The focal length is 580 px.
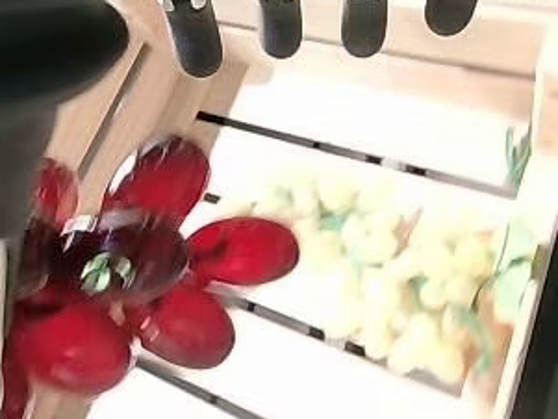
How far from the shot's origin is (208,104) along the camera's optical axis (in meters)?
0.552

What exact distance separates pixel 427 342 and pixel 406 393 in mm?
59

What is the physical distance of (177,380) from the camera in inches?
18.61

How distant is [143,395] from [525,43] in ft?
1.251

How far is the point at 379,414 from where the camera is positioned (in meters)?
0.413

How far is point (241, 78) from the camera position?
0.549m

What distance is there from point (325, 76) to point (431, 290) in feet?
0.754

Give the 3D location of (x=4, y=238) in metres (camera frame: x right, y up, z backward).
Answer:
(-0.031, -0.003, -0.069)

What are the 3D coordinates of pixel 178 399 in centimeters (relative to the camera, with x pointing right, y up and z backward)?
(-7.5, -14.8, -46.8)

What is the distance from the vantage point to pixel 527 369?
263 mm

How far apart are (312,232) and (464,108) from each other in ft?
0.517

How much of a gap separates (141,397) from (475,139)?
0.334 m

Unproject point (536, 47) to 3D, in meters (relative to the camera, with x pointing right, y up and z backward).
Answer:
(0.160, 0.099, -0.350)

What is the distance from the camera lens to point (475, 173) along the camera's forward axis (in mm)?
448

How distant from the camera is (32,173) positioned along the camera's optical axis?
68 millimetres

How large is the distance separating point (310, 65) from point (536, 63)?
0.659 ft

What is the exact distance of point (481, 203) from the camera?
43.8 cm

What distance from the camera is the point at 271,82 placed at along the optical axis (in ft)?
1.763
